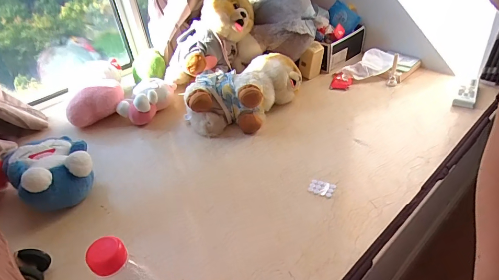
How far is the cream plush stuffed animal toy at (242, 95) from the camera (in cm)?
84.7
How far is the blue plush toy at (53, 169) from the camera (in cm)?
65.4
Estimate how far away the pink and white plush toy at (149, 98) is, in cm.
89.2
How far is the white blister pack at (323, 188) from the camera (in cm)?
62.5
